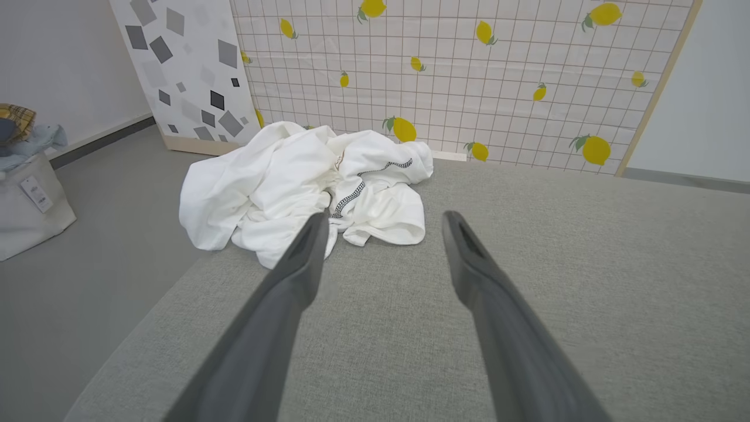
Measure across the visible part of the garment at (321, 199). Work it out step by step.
True size ≈ 26.4 cm
Edges: (182, 184), (423, 210)
Apparent size = √((423 - 182)² + (210 - 184)²) = 242 px
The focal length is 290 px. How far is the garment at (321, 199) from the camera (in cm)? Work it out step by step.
Depth = focal length · true size / apparent size = 290 · 26.4 / 242 = 31.6 cm
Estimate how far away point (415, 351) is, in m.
0.212
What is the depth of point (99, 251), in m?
0.842
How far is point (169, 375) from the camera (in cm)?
21.0
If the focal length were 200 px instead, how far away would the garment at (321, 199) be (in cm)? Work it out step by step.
Depth = focal length · true size / apparent size = 200 · 26.4 / 242 = 21.8 cm
